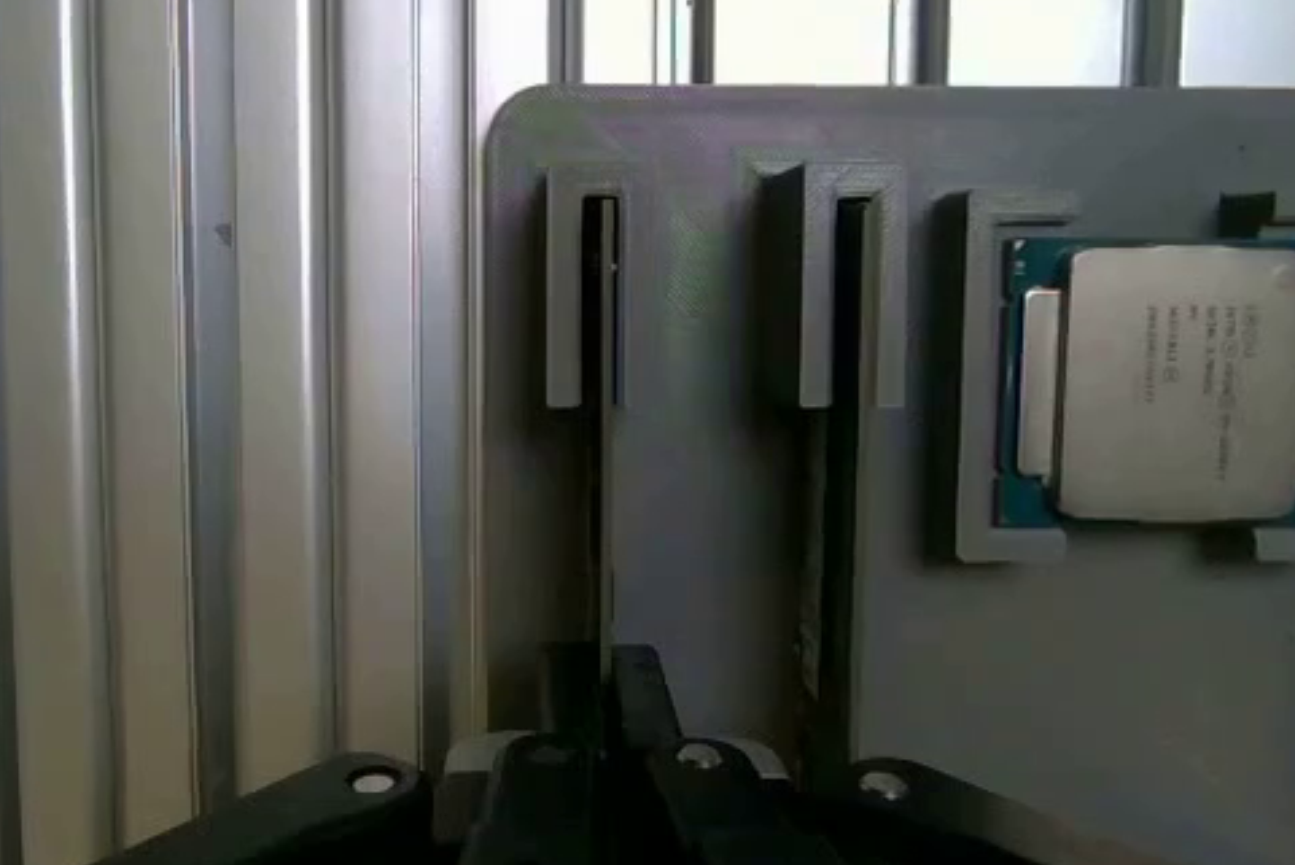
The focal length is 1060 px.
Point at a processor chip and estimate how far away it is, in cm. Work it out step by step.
Pixel: (1188, 335)
Edges: (1177, 520), (1190, 246)
Apparent size = √((1190 - 1177)² + (520 - 246)²) = 274 px
Real size ≈ 4.2 cm
Distance from the camera = focal length · real size / apparent size = 1060 · 4.2 / 274 = 16.2 cm
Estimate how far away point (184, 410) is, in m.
0.182
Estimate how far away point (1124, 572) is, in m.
0.175
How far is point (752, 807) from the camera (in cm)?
9.7
